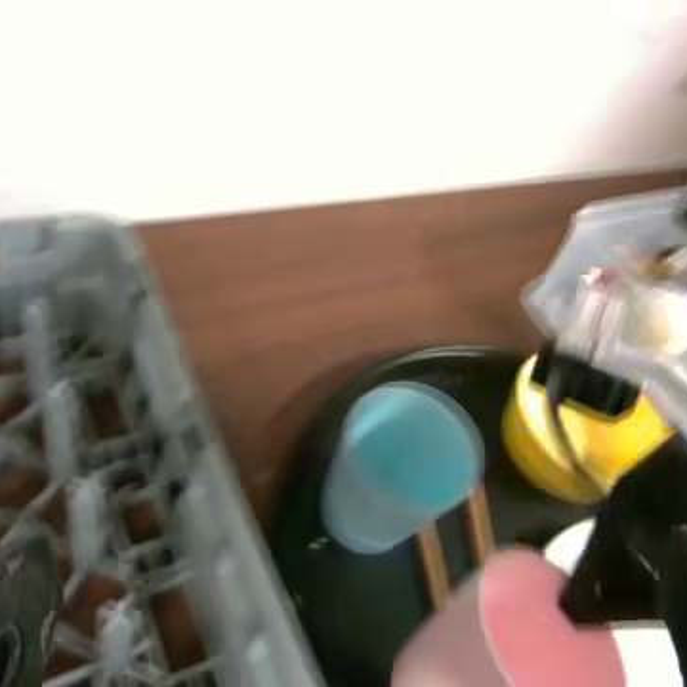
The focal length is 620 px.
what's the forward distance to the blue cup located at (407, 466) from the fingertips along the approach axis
9 in
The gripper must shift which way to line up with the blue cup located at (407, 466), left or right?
right
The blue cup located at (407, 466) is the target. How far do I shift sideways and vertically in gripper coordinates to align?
1 in right and 6 in down
